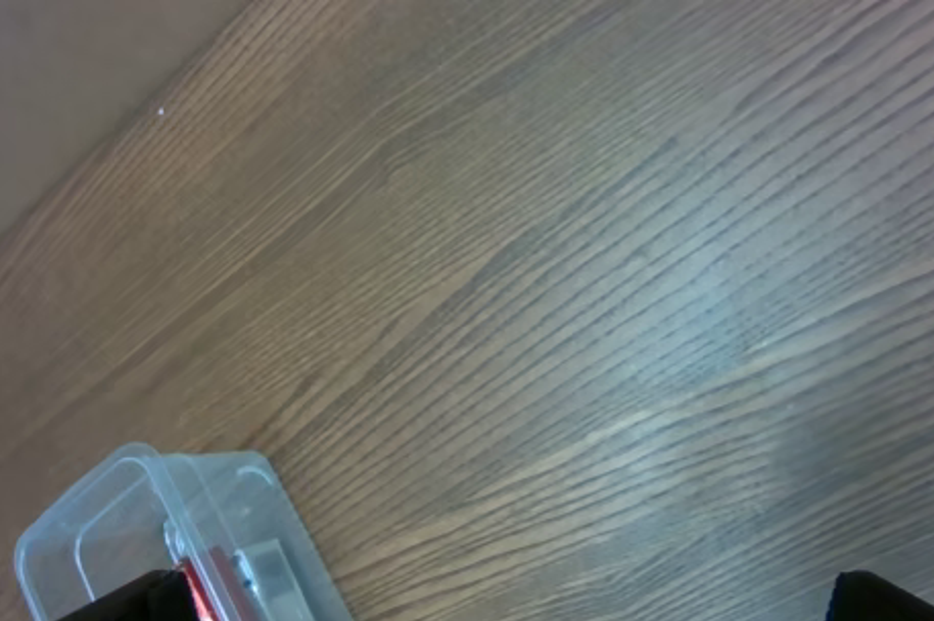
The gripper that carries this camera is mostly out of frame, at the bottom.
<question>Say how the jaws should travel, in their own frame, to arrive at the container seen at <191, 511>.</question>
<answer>Left: 17.2 cm, down: 15.3 cm, forward: 22.4 cm.</answer>
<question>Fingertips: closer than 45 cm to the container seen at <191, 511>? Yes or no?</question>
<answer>Yes.</answer>
